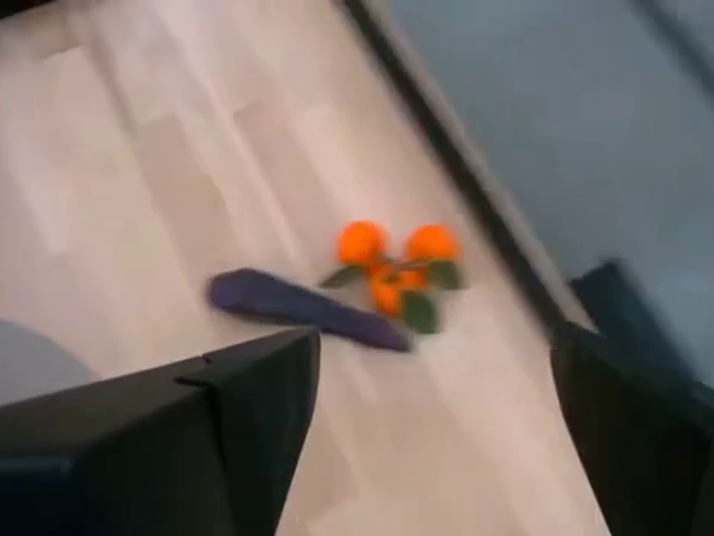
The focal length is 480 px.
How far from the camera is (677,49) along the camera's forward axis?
61.63 inches

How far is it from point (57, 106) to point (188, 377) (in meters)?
0.489

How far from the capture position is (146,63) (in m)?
0.468

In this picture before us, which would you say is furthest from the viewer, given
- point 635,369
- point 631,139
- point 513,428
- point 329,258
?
point 631,139

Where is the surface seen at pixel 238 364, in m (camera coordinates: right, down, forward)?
(-0.018, 0.015, 0.077)

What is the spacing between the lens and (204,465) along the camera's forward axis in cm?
6.2

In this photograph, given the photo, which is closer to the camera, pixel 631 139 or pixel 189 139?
pixel 189 139

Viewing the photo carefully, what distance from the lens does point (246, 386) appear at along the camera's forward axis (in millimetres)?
74

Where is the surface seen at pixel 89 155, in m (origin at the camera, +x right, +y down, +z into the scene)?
(-0.236, -0.100, 0.443)

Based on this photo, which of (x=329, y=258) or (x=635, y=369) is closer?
(x=635, y=369)

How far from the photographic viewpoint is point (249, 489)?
7.5 centimetres

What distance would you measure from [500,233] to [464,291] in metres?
0.059

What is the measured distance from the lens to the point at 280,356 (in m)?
0.088

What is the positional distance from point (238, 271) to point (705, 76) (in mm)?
1839

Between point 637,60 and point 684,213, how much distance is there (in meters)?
0.560

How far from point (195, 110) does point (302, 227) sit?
15.3 centimetres

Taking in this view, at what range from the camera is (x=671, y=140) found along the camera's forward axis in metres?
1.452

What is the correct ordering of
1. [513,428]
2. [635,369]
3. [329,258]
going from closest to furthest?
[635,369]
[513,428]
[329,258]

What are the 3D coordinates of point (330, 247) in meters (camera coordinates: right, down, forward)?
(-0.022, -0.017, 0.418)

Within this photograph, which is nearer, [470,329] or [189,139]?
[470,329]

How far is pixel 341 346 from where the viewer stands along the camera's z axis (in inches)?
15.58

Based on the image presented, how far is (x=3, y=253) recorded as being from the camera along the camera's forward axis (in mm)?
420

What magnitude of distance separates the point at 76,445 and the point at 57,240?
17.49 inches
